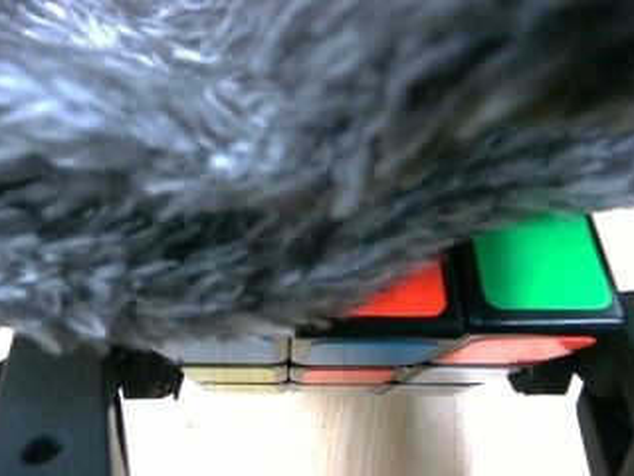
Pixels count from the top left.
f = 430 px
Seen from the camera, the spot at x=270, y=451 lies at a depth of 131 millimeters.
Relative to the camera, the light wooden table at x=359, y=439 sits at a depth of 131 millimeters.
The distance from the camera to the grey fuzzy cloth at x=280, y=149 comes out to 51 millimeters.
The depth at the puzzle cube at x=480, y=298 is 64 millimeters.
The picture puts the spot at x=32, y=367 at a depth of 60 millimeters.
Seen from the camera, the spot at x=529, y=286 lies at a depth of 65 millimeters.
The picture puts the spot at x=508, y=264 at a depth of 66 millimeters.
